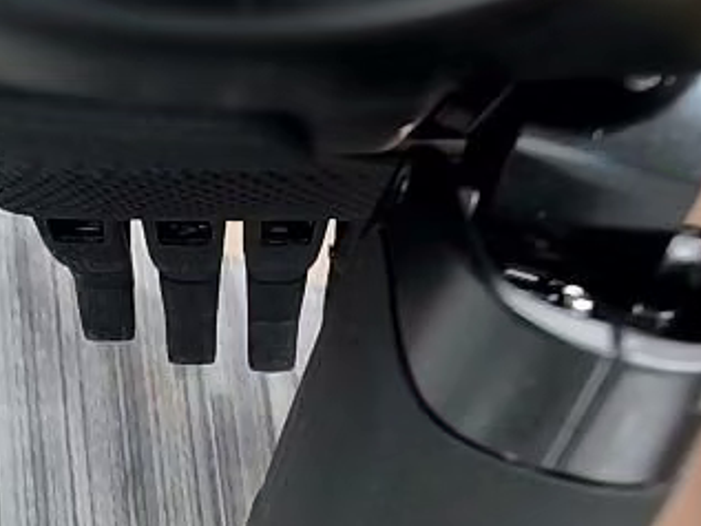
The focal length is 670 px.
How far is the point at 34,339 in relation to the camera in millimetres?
532

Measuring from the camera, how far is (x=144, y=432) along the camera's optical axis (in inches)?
21.60

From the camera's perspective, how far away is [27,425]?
1.674 feet

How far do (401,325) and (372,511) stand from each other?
1.8 centimetres

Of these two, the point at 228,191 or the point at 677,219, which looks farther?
the point at 228,191

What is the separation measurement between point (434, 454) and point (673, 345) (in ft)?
0.062

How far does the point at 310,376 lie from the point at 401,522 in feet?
0.054

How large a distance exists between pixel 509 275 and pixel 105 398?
1.794ft

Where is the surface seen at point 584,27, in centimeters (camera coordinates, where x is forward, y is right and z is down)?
(5.0, 1.5, -1.6)

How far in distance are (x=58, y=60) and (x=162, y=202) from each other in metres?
0.048

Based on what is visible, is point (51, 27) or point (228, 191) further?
point (228, 191)

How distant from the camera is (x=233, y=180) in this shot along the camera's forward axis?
0.282 feet

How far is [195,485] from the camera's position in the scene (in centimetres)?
55.4

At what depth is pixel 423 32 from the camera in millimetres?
49

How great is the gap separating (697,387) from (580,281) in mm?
11

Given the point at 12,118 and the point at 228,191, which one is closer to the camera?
the point at 12,118

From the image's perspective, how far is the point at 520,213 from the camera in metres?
0.057

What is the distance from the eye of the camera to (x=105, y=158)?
0.060 meters

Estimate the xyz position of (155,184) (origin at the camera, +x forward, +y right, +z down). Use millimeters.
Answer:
(91, -27, -11)

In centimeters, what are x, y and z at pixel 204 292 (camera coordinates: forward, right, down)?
(16.4, -3.6, 0.7)

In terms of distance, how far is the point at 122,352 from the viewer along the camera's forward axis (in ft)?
1.837
